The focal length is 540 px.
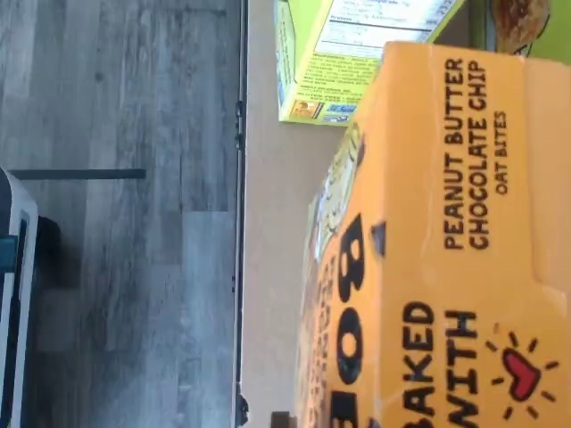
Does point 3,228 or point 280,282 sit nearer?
point 280,282

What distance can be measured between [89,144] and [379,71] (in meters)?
0.96

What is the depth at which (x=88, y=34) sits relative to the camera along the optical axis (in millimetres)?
1055

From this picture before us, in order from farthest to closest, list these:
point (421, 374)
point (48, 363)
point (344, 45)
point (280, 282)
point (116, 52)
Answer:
point (116, 52), point (48, 363), point (280, 282), point (344, 45), point (421, 374)

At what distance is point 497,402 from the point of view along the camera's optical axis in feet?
0.36

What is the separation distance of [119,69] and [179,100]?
132 millimetres

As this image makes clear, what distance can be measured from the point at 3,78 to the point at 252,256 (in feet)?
3.16

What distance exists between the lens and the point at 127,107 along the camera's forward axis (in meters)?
1.02

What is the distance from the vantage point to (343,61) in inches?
8.77

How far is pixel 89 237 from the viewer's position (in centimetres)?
96.0

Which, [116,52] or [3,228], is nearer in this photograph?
[3,228]

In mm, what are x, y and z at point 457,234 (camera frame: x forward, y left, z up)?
(120, -36, -2)

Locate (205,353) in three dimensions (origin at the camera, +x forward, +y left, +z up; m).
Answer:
(0.931, 0.151, -0.224)

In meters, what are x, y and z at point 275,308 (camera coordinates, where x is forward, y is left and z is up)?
(0.260, 0.009, -0.041)

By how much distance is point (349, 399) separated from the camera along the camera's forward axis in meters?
0.13

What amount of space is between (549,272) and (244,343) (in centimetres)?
16.4

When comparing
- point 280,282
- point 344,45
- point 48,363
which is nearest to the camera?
point 344,45

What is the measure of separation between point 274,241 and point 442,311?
158mm

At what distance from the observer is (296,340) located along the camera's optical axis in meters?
0.26

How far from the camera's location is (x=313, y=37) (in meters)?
0.21

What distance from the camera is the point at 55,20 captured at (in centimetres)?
105.6

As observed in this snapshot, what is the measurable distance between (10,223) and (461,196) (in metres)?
0.64
